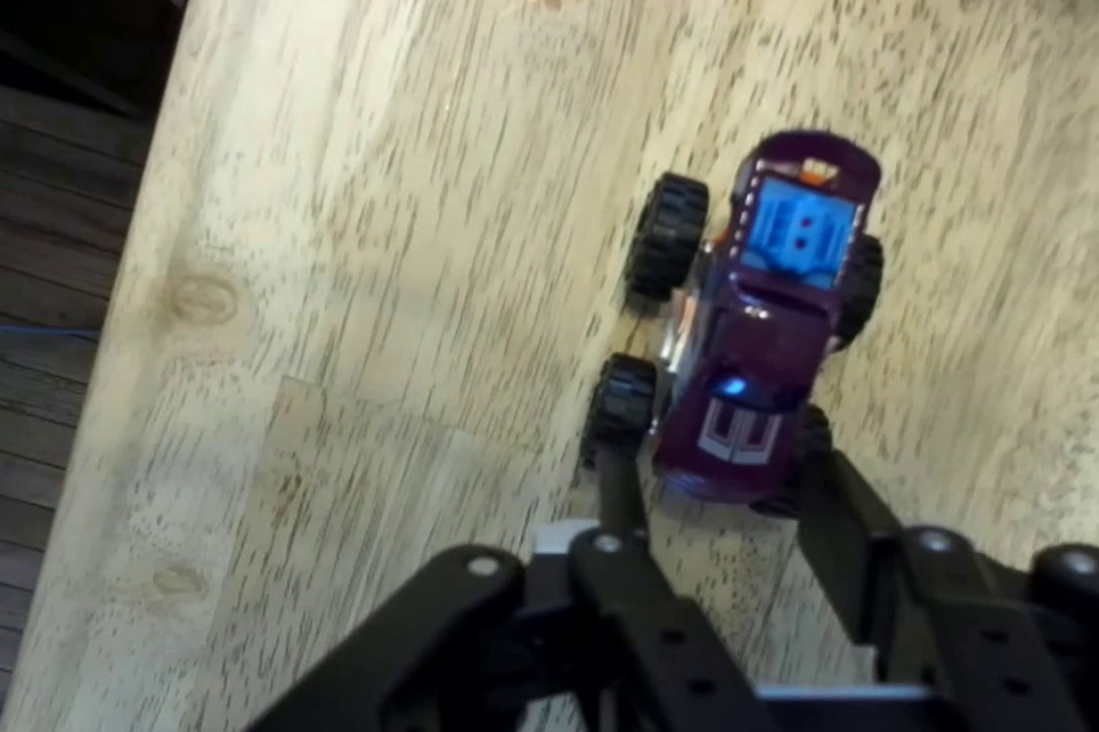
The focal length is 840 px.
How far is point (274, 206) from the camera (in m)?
0.191
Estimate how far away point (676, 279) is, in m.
0.175
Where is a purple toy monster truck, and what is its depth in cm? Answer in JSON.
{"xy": [772, 287], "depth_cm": 15.4}
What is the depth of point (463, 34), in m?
0.188
